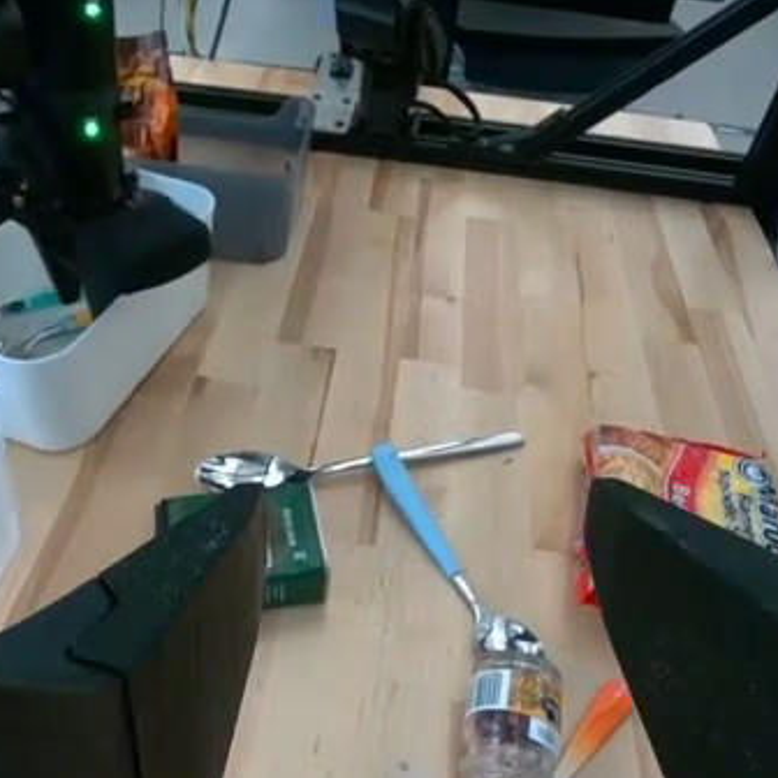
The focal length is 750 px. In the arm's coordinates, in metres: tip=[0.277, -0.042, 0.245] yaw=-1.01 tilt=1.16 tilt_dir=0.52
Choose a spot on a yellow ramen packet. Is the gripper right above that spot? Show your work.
Yellow ramen packet: at (716, 480)
Going straight down, the gripper lands: below the image
Offset right in the image: about 0.208 m
Offset up in the image: about 0.196 m
Image right, in the arm's axes = (cos(yaw), sin(yaw)) = (cos(-1.01), sin(-1.01)) = (0.532, -0.847)
Image up, in the arm's axes = (-sin(yaw), cos(yaw)) = (0.847, 0.532)
Move = offset right * image right + offset up * image up = 0.208 * (0.532, -0.847) + 0.196 * (0.847, 0.532) = (0.277, -0.072) m
Goal = tip + move = (0.277, -0.042) + (0.277, -0.072) = (0.554, -0.114) m
Length of the move = sqrt(0.277^2 + (-0.072)^2) = 0.286 m
Lined up (within 0.02 m)? 0.286 >= 0.02, so no
